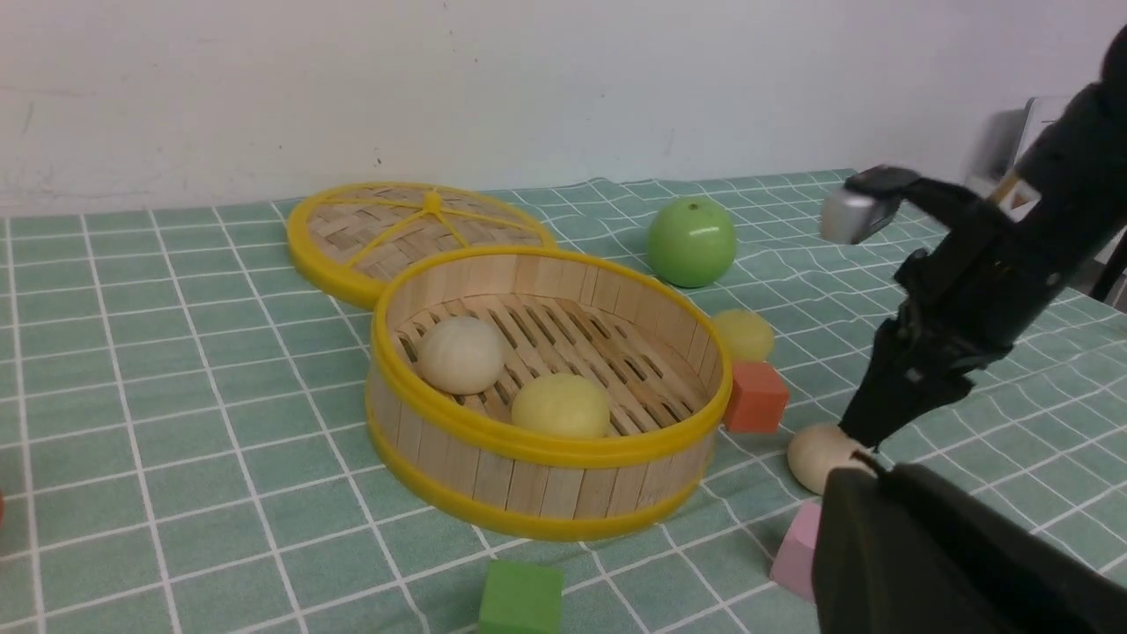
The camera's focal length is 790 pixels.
### Would the green apple need a longer hook than the yellow bun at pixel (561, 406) to pull it in to the camera?
yes

### A curtain is lowered over the photo from its top edge. Which of the yellow bun or the green apple gets covered first?
the green apple

### Using top-left origin pixel coordinates, which of the green apple or the yellow bun has the minimum vertical coordinate?
the green apple

